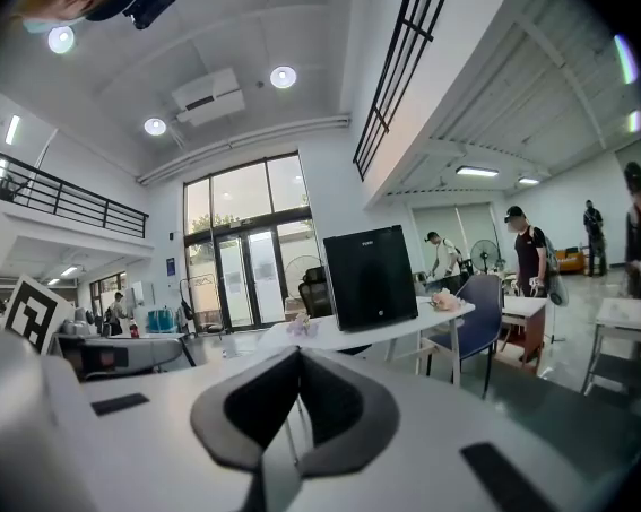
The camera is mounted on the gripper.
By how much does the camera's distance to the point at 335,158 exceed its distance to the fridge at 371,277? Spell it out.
three hundred thirty-three centimetres
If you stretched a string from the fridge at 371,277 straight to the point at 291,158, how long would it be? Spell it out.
four hundred sixty-nine centimetres
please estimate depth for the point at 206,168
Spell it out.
three hundred ninety-four centimetres
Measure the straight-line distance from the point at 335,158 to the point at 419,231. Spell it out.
two hundred eighty-five centimetres
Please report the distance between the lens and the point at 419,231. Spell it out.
four hundred nine centimetres
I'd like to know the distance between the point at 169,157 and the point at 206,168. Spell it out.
one hundred forty-one centimetres
